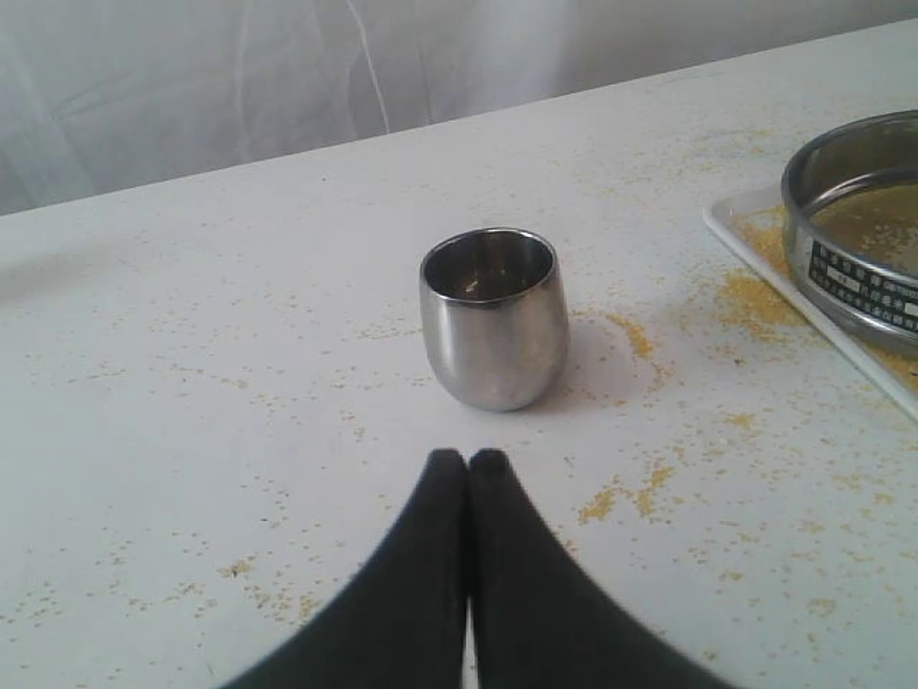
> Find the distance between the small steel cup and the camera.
~31.2 cm
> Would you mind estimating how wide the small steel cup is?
~6.8 cm
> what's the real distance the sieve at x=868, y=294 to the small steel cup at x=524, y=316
~16.5 cm
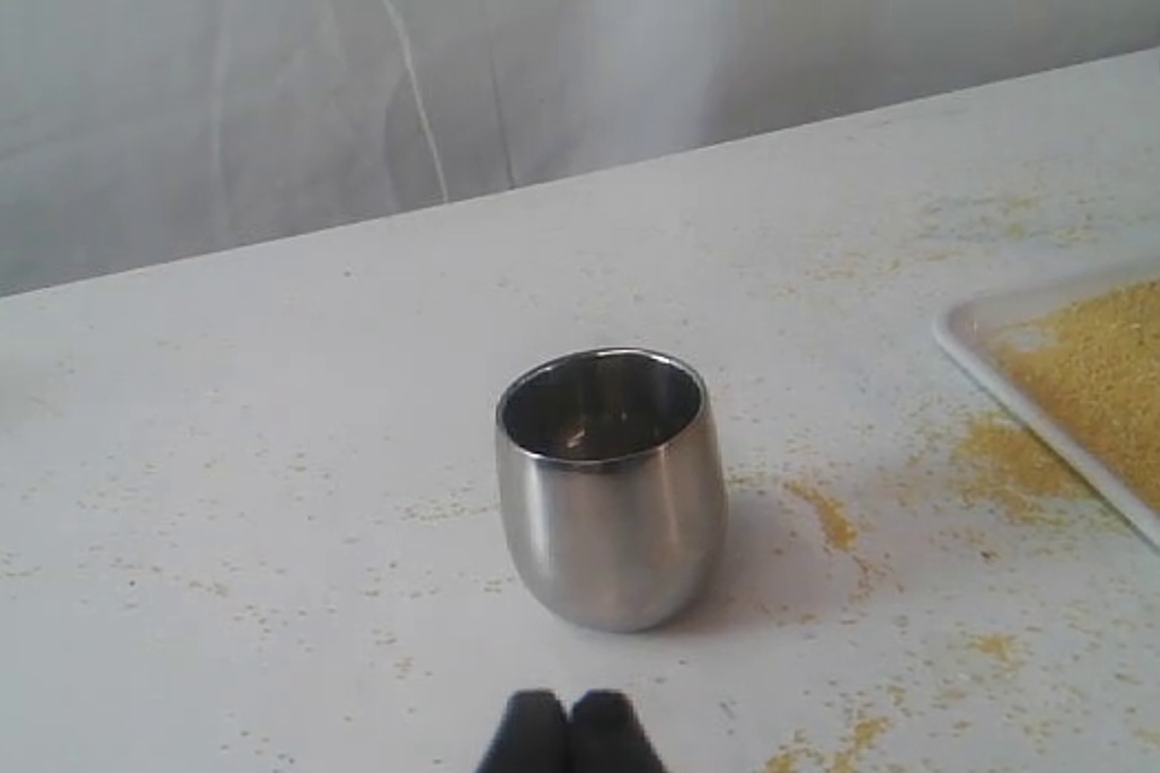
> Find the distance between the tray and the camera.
~48.5 cm
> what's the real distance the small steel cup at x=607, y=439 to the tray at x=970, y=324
~21.1 cm
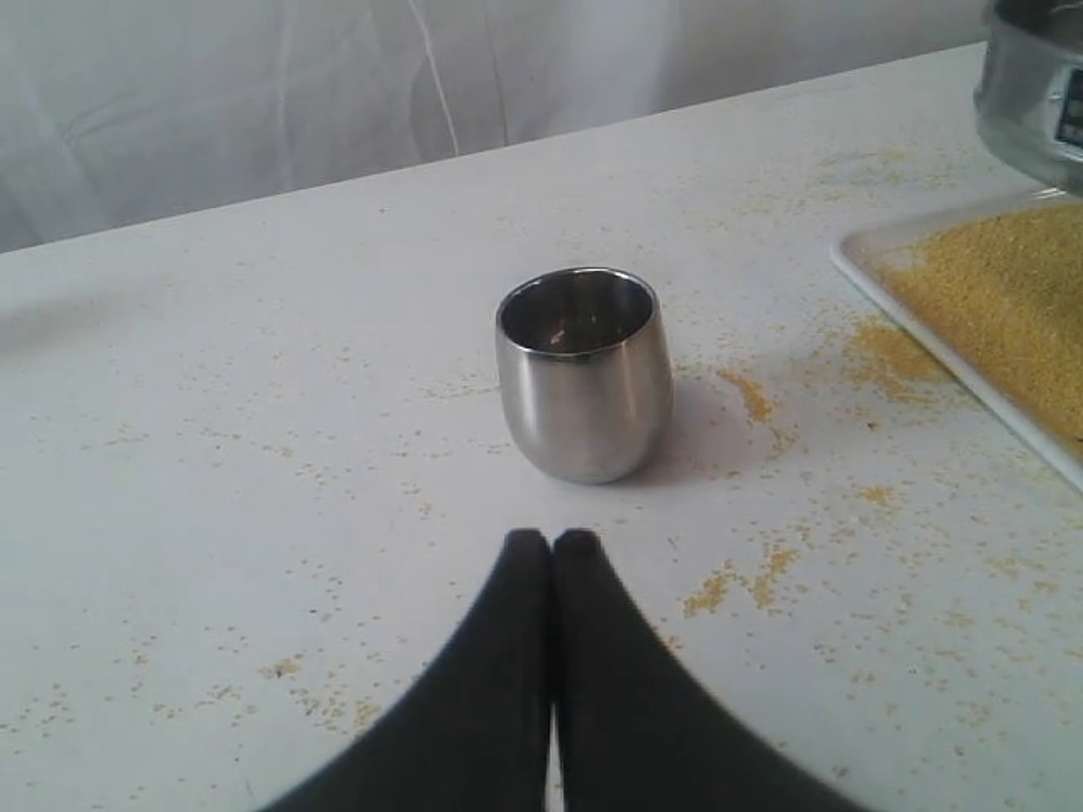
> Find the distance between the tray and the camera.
~48.5 cm
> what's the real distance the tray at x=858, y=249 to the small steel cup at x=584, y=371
~25.4 cm
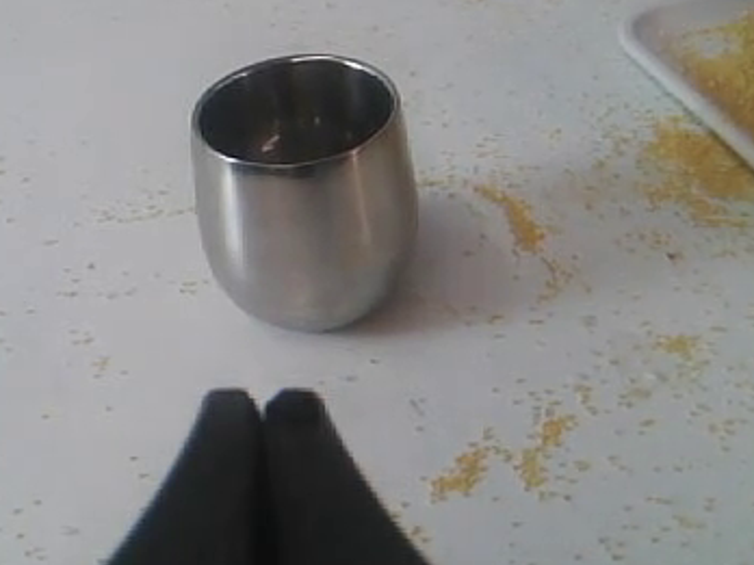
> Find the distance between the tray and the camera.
~48.3 cm
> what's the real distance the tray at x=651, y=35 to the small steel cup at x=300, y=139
~20.7 cm
